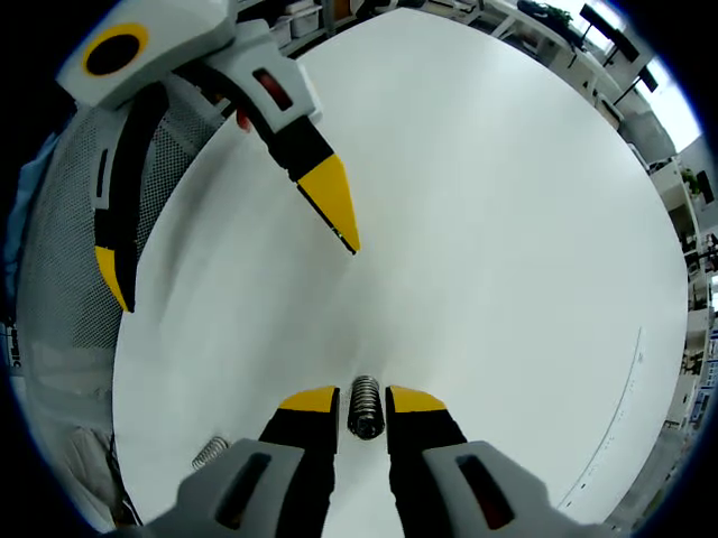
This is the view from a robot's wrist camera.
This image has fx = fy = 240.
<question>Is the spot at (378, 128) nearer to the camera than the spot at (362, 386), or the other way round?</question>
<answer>spot at (362, 386)</answer>
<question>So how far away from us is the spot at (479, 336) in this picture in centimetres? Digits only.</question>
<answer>14.8</answer>
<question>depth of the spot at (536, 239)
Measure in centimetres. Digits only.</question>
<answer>16.0</answer>
